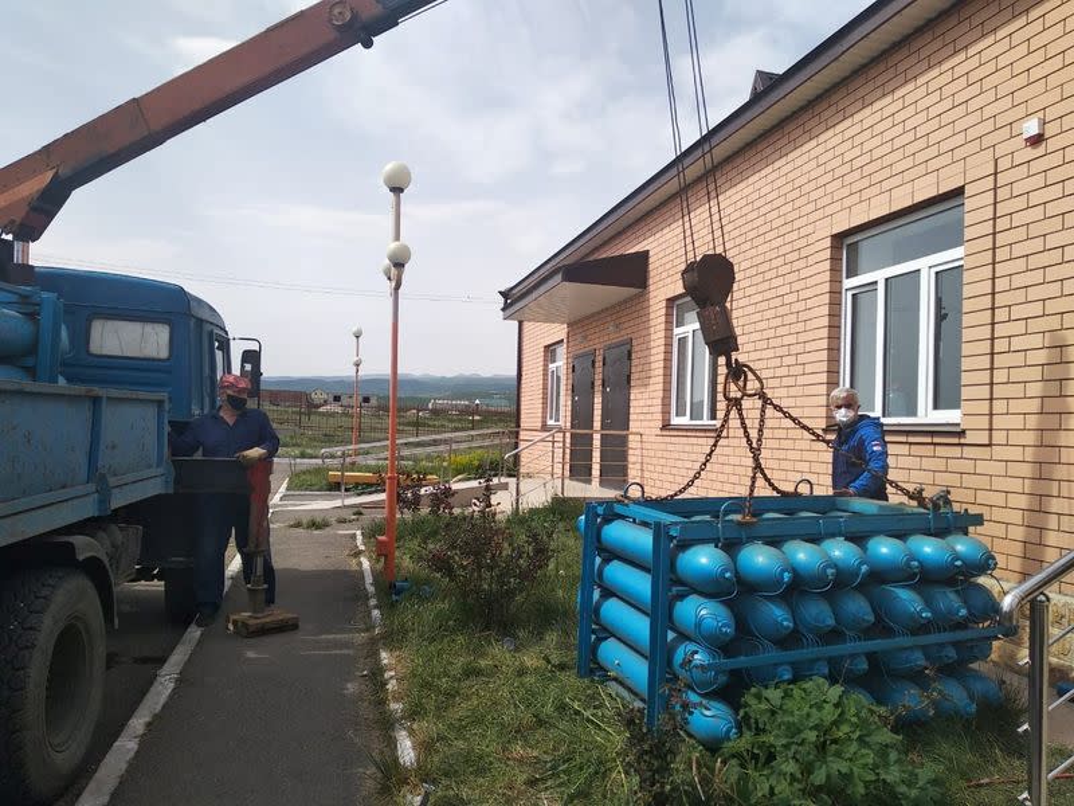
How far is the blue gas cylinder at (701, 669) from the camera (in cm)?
340.6
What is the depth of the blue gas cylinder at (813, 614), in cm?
358.6
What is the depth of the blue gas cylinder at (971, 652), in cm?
402.3
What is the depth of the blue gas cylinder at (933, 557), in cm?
389.3
